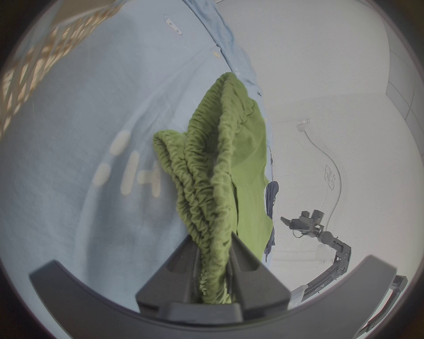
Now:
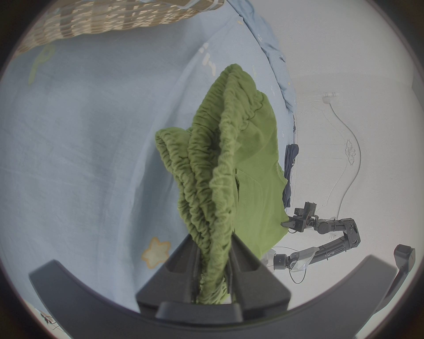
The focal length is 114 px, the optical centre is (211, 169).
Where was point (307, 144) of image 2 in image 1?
[285, 175]
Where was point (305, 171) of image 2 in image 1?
[286, 204]
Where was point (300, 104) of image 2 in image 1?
[275, 135]
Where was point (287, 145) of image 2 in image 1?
[267, 186]
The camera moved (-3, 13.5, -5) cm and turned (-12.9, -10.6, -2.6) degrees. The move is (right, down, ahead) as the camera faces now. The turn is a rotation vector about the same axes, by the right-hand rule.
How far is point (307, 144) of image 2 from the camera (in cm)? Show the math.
Match in image 1: (285, 175)
Lens distortion: too large to triangulate
Depth ~ 86.7 cm
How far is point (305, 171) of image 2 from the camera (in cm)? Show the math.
Match in image 1: (286, 204)
Lens distortion: too large to triangulate
Depth ~ 82.5 cm
